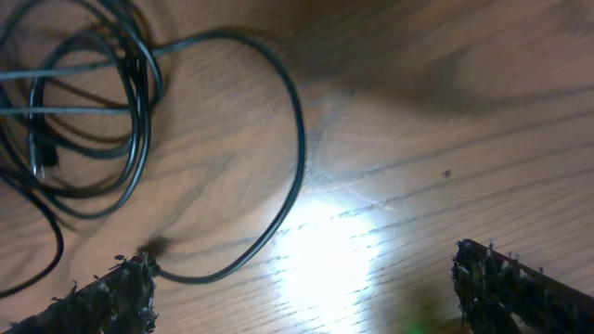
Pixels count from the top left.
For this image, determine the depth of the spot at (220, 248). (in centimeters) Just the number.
22.6
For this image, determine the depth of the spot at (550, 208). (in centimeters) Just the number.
18.1
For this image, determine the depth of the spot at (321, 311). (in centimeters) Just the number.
22.1
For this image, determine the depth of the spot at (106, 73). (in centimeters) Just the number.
21.5
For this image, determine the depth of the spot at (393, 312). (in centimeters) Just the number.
21.2
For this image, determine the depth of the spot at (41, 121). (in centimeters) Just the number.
23.0
